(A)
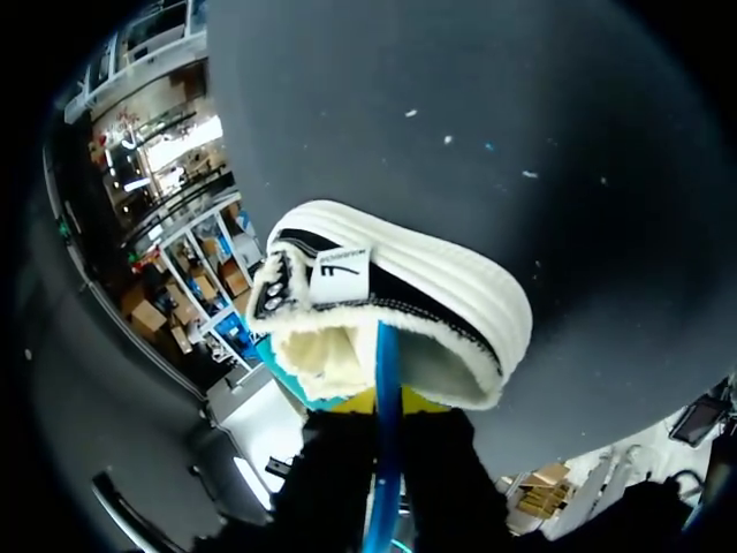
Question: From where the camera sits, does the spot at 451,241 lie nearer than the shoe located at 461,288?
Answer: No.

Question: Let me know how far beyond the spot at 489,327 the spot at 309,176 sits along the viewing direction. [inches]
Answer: That's about 3.6 in.

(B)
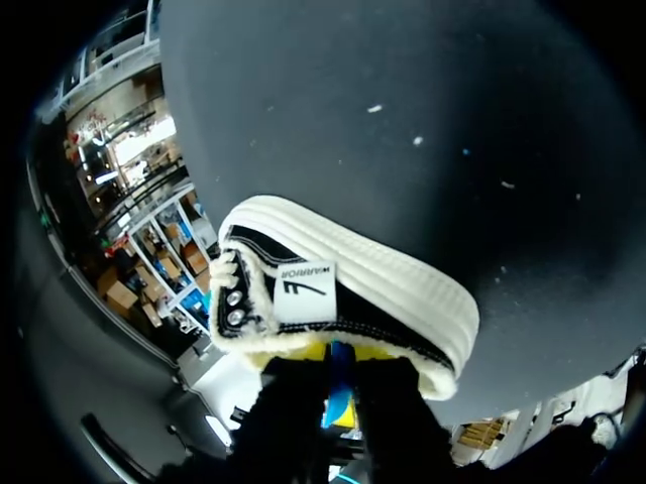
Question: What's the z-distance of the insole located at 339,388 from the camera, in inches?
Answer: Around 3.1 in.

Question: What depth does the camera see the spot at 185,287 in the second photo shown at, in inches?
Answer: About 96.1 in from the camera.

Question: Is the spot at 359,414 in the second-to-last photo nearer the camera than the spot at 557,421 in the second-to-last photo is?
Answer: Yes.

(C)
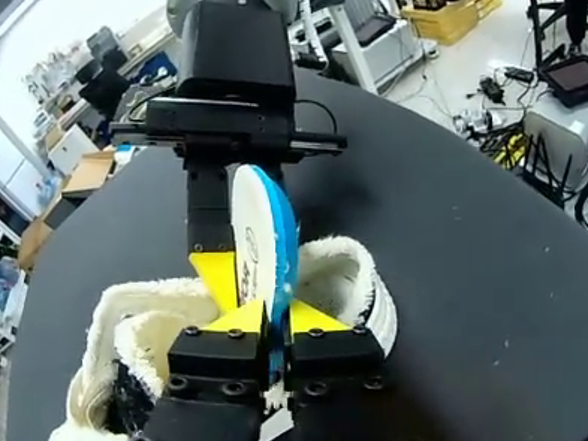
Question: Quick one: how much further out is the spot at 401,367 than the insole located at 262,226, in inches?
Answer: That's about 1.4 in.

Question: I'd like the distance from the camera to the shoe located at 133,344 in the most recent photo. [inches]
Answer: It's 4.5 in away.

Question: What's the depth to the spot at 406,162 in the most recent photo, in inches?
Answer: 9.4 in, roughly.

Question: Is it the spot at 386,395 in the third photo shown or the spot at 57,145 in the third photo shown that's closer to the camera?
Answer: The spot at 386,395 in the third photo shown.

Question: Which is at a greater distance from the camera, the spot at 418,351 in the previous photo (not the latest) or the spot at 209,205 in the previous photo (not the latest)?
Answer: The spot at 209,205 in the previous photo (not the latest), I'd say.

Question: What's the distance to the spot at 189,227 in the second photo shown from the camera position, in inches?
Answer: That's 84.8 in.

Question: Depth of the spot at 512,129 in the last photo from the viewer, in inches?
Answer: That's 40.8 in.

